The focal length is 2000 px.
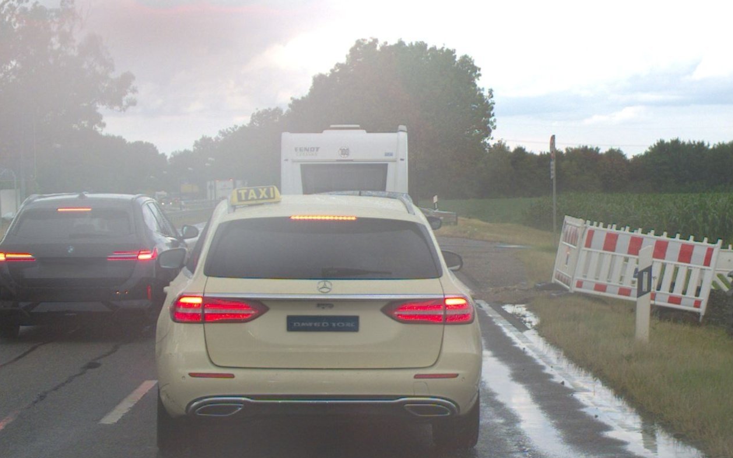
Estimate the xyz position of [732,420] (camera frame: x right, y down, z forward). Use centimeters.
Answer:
(223, 116, 1219)

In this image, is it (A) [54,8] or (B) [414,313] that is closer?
(B) [414,313]

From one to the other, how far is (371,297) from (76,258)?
30.2ft

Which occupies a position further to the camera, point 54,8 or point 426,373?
point 54,8

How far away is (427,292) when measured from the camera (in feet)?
34.5

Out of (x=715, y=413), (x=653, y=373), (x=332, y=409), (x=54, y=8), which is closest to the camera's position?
(x=332, y=409)

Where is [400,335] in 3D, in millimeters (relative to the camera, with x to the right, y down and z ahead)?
(180, 551, 10454)

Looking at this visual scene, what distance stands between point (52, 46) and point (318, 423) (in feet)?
228

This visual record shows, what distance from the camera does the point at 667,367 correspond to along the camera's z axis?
15591mm

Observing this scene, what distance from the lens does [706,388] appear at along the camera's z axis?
13.7 m

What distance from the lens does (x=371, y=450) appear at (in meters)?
11.1

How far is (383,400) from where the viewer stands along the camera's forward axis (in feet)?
34.0

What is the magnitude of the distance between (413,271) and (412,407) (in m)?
0.71

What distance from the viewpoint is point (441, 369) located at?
413 inches

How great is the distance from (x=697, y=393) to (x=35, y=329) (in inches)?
328

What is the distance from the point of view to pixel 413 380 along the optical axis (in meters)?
10.4

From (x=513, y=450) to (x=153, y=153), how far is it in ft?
28.5

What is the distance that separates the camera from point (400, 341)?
34.3 feet

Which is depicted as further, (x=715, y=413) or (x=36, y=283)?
(x=36, y=283)

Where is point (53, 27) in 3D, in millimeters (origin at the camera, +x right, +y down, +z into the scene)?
(-12177, -7771, 77560)

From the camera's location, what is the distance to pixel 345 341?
34.2ft

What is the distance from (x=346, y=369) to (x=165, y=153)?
9256 mm

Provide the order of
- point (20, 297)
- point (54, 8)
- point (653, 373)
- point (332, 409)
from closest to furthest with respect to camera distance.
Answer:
point (332, 409)
point (653, 373)
point (20, 297)
point (54, 8)
